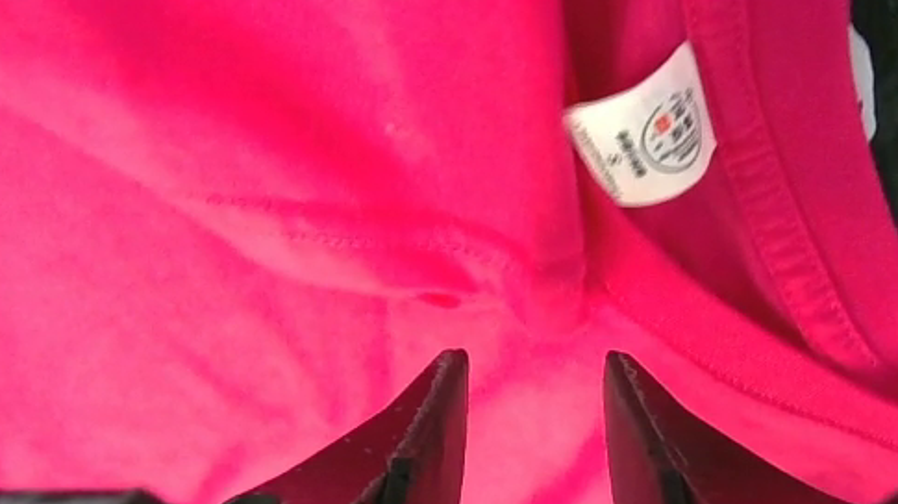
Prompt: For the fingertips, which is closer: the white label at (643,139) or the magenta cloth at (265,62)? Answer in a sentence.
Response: The white label, it's closer.

